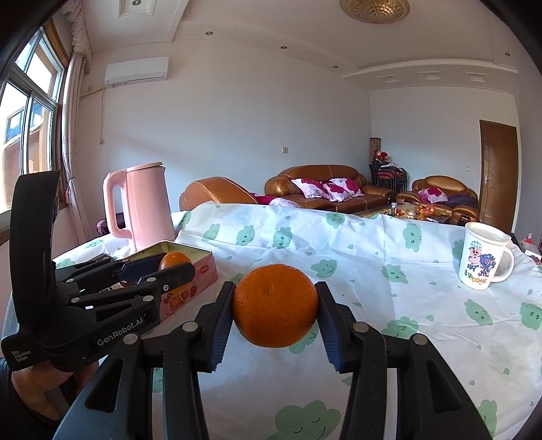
What's the z-distance of the pink kettle at 144,191 from the camera? No need to be exact.
=> The depth is 423mm.
How wide does the larger orange at 275,301 measure? No need to be exact.
=> About 42mm.
Work out how far the larger orange at 275,301 is from the camera's viewpoint. No need to be exact.
=> Looks like 93mm.
